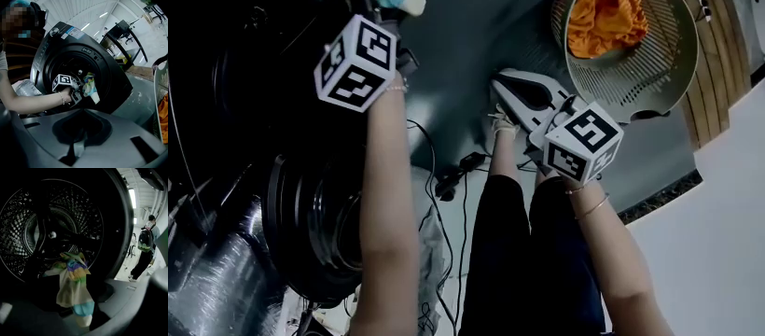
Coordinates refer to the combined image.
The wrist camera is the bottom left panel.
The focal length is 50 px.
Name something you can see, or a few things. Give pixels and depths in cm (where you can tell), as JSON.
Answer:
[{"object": "washing machine drum", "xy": [49, 230], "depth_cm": 35.3}, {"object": "multicoloured striped cloth", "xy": [71, 289]}, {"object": "backpack", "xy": [146, 246]}]

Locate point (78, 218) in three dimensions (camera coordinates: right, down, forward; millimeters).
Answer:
(-38, -301, 386)

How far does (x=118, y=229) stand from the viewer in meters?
0.139

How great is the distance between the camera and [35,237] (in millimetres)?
281

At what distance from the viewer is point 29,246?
26.8cm

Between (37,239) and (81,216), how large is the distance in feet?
1.361

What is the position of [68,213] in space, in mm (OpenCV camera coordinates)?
(-131, -372, 386)

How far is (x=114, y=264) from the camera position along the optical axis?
0.163m

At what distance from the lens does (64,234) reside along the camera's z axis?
45.6 centimetres

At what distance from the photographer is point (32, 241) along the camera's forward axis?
27.5cm

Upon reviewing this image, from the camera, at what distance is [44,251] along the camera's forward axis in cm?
37.7

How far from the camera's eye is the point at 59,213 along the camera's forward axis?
1.154 feet
